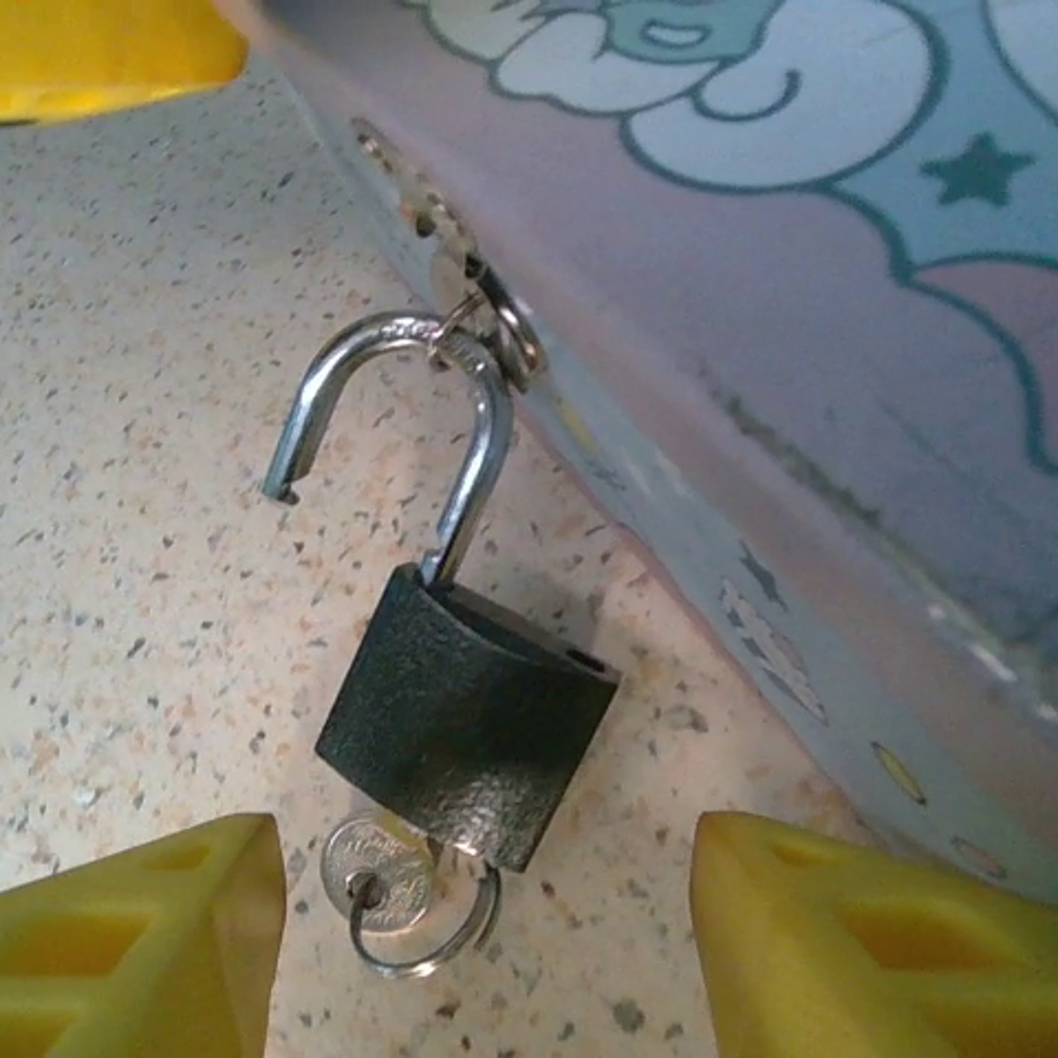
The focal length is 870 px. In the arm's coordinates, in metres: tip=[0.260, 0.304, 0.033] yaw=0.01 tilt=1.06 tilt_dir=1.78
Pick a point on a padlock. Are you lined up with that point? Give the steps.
Padlock: at (463, 717)
Going straight down, the gripper lands at: (548, 895)
Offset right in the image ~ -0.004 m
Offset up in the image ~ 0.017 m
Image right, in the arm's axes = (cos(yaw), sin(yaw)) = (cos(0.01), sin(0.01)) = (1.000, 0.010)
Image up, in the arm's axes = (-sin(yaw), cos(yaw)) = (-0.010, 1.000)
Move = offset right * image right + offset up * image up = -0.004 * (1.000, 0.010) + 0.017 * (-0.010, 1.000) = (-0.004, 0.017) m
Goal = tip + move = (0.260, 0.304) + (-0.004, 0.017) = (0.256, 0.321) m
Length of the move = sqrt((-0.004)**2 + 0.017**2) = 0.017 m
Lined up (within 0.02 m)? 0.017 < 0.02, so yes
